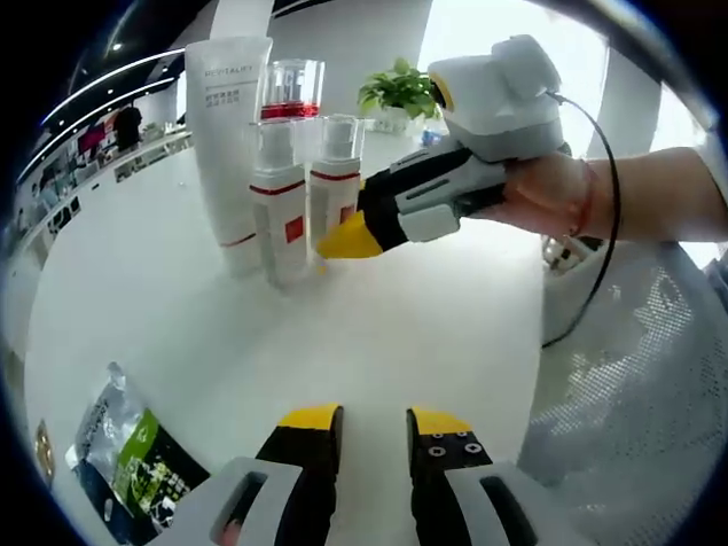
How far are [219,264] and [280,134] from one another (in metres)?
0.138

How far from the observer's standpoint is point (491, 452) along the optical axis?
0.319ft

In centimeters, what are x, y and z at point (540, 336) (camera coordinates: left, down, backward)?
(-15.6, 5.3, -16.8)

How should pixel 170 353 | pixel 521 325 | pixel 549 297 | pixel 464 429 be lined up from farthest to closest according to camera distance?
pixel 549 297
pixel 521 325
pixel 170 353
pixel 464 429

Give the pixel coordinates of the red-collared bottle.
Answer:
(289, 95)

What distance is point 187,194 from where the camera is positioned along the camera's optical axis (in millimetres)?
323

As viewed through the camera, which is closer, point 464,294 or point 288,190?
point 288,190

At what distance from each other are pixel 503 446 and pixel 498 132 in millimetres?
176

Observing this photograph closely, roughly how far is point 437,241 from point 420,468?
231 millimetres

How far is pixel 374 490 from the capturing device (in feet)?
0.273

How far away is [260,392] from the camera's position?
0.386 ft

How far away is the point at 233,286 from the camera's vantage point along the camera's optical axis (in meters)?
0.177

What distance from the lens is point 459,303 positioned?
188 millimetres

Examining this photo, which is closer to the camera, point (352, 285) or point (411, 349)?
point (411, 349)

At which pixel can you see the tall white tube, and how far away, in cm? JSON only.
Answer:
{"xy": [229, 135], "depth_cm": 11.9}

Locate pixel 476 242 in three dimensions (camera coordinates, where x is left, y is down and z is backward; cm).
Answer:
(-13.4, -3.9, -26.9)

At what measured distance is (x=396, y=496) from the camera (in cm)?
8.1

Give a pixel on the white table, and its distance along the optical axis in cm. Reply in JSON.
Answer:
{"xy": [432, 332], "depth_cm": 16.4}

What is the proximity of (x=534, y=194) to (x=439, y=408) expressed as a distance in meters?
0.139

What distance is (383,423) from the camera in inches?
4.44

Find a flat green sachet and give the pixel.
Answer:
(131,457)
